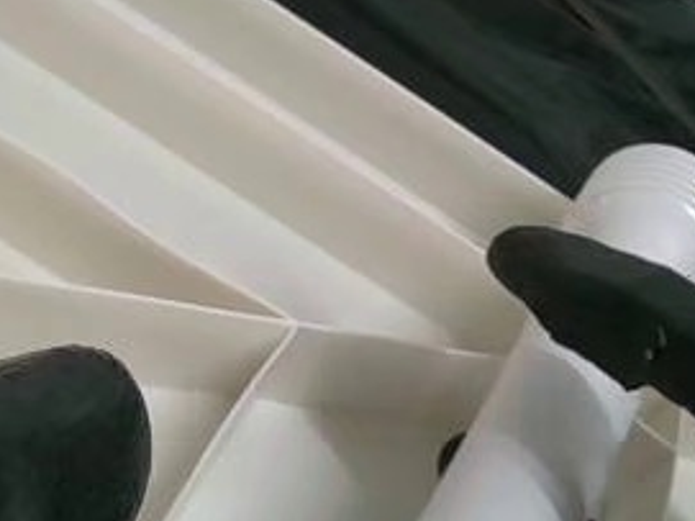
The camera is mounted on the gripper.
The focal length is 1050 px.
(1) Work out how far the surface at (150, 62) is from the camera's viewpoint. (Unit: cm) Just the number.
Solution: 30
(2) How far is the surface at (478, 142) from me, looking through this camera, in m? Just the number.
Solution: 0.30
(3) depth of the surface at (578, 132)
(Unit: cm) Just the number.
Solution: 47
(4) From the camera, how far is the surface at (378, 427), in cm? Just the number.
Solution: 27
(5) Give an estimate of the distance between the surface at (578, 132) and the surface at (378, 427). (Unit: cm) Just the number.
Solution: 24
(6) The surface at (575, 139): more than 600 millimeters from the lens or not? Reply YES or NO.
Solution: NO
